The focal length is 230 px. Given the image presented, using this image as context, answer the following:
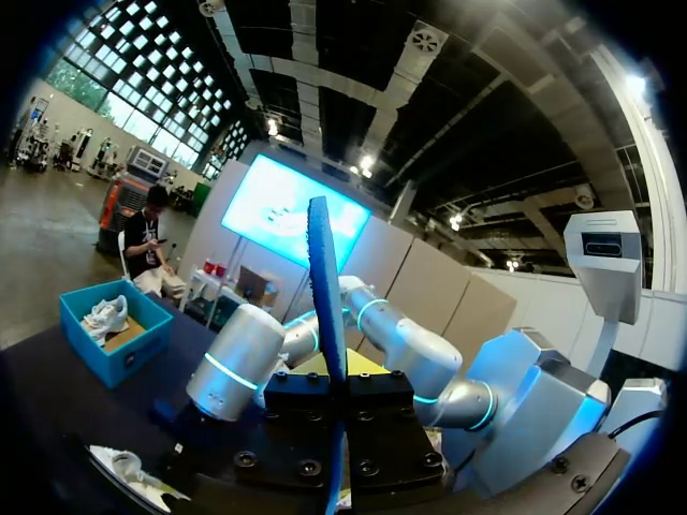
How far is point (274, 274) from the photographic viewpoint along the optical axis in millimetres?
2150

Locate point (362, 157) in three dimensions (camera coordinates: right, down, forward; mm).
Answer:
(641, -3287, 6521)

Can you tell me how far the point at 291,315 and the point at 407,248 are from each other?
1.304 meters

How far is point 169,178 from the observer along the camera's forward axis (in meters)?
4.950

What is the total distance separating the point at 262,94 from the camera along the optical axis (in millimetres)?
5191

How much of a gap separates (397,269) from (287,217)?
44.71 inches

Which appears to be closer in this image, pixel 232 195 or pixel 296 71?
pixel 232 195

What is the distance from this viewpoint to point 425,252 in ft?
6.979

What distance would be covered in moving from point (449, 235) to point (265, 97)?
24.719ft

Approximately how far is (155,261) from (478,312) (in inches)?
129.89

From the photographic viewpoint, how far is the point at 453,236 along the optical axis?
279.35 inches

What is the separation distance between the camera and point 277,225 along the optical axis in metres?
1.679

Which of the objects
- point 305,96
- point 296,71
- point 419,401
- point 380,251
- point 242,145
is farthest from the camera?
point 242,145

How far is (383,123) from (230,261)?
4873 millimetres

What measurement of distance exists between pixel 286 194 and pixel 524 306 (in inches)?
111.29

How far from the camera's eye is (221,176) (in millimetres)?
2211

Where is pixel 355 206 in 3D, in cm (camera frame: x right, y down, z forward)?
(11.3, -44.7, 176.8)

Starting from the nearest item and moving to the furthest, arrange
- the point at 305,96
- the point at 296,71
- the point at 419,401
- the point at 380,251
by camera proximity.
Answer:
the point at 419,401, the point at 380,251, the point at 296,71, the point at 305,96

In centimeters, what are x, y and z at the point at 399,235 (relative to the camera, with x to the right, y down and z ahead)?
(55.7, -26.1, 212.0)

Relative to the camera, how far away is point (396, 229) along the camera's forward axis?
2.118 metres

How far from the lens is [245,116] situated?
657.3 centimetres

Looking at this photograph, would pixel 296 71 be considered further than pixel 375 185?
No

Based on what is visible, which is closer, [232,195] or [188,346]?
[188,346]
